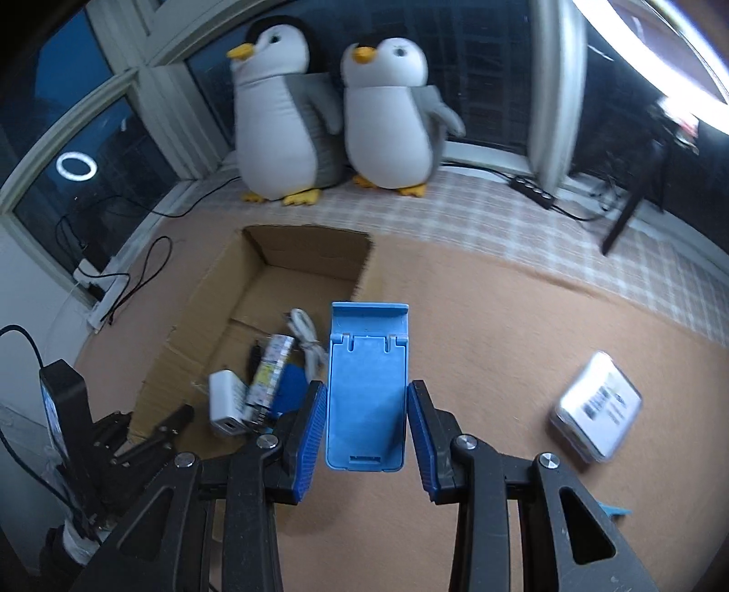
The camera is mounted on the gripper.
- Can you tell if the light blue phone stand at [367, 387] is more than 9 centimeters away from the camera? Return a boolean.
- true
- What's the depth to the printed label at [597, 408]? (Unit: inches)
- 5.9 inches
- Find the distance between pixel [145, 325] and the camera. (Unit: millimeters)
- 335 millimeters
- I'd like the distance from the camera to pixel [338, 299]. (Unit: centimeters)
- 26.9 centimeters
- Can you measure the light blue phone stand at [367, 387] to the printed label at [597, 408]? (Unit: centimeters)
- 18.1 centimeters
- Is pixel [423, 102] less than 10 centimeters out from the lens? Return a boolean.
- false
